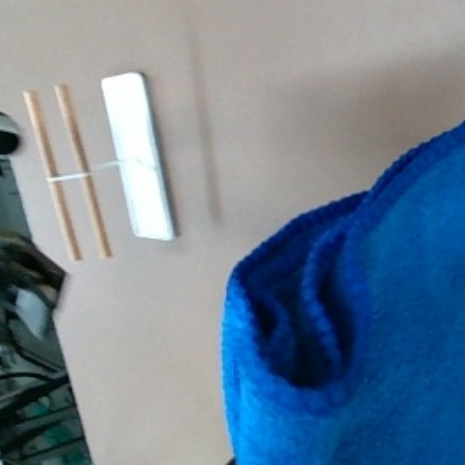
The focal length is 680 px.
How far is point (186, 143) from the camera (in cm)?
91.9
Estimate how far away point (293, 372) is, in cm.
12.5
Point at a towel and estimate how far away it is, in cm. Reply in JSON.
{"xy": [434, 346], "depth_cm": 18.2}
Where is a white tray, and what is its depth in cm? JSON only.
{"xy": [137, 157], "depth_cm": 102.0}
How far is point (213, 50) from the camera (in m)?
0.819
